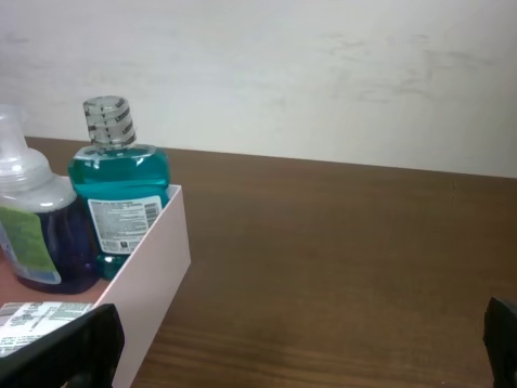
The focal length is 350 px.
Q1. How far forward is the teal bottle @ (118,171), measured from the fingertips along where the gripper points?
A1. Around 0.189 m forward.

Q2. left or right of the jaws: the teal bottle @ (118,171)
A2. From what I can see, left.

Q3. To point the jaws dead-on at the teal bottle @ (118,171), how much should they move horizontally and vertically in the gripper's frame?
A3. Go 0.139 m left and 0.029 m down.

